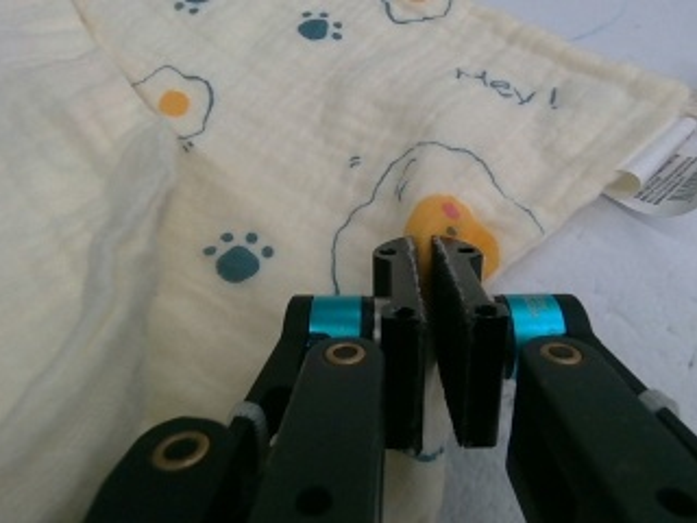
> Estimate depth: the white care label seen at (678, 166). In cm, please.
11.3 centimeters, roughly.
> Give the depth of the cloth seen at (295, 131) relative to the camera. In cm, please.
14.2 centimeters from the camera.
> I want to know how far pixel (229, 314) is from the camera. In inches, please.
4.6 inches from the camera.
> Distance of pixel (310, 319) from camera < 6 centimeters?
no
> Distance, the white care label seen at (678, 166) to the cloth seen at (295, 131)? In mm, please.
It's about 103 millimeters.
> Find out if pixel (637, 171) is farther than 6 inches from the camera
no
